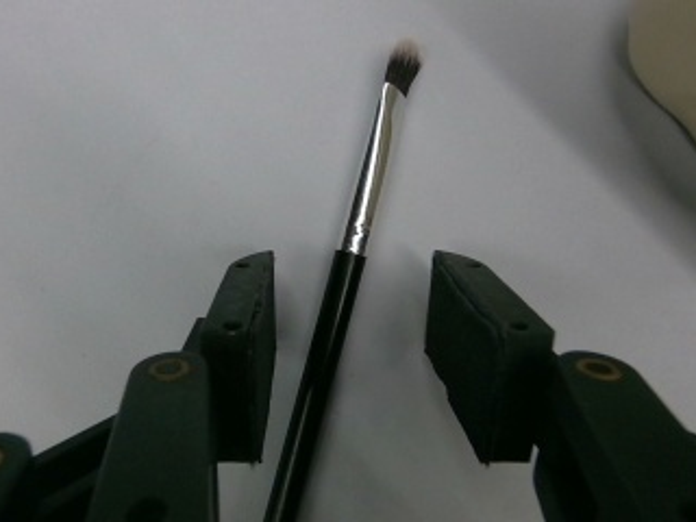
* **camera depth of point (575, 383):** 2.6 inches
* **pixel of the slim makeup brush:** (364, 207)
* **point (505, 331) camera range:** 2.8 inches
